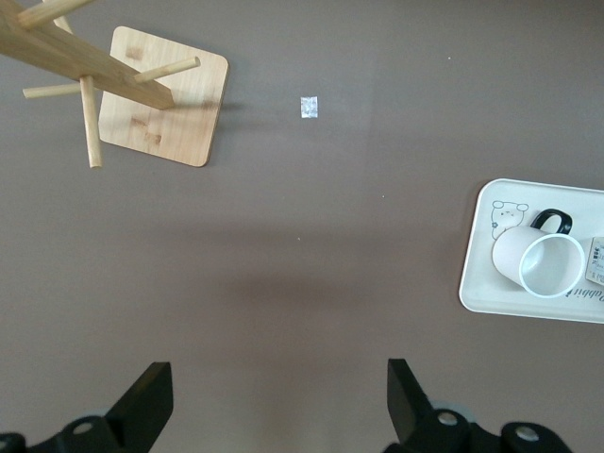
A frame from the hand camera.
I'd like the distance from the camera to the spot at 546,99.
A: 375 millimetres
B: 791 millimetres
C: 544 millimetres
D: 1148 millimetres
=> C
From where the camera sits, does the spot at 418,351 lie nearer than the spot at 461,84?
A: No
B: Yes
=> A
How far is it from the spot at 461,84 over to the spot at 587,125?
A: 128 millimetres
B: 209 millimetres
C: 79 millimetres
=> B
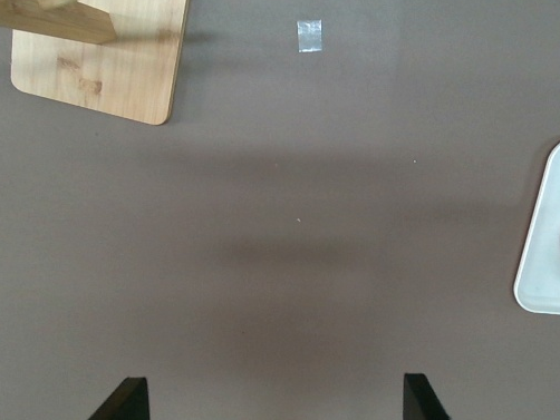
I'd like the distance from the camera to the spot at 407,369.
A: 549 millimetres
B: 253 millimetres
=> A
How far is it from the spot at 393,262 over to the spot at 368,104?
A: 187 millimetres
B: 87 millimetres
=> A
